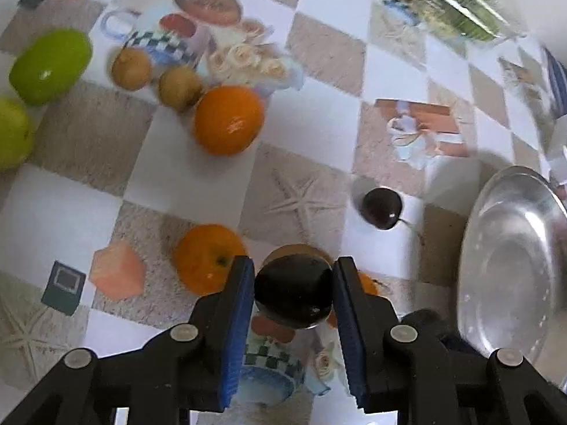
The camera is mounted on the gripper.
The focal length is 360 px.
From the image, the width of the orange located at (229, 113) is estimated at 0.038 m.
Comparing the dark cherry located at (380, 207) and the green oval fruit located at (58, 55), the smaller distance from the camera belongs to the green oval fruit.
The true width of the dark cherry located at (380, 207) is 0.027 m.
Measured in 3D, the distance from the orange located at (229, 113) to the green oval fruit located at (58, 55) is 0.103 m.
